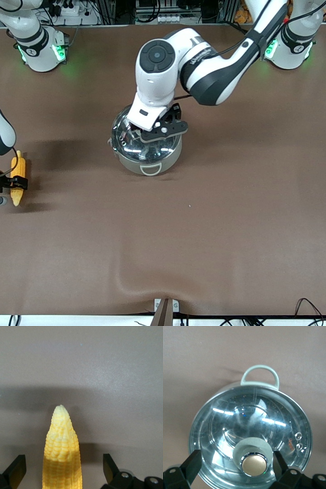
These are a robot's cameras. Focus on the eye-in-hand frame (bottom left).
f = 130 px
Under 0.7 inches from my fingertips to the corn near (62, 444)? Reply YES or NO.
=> NO.
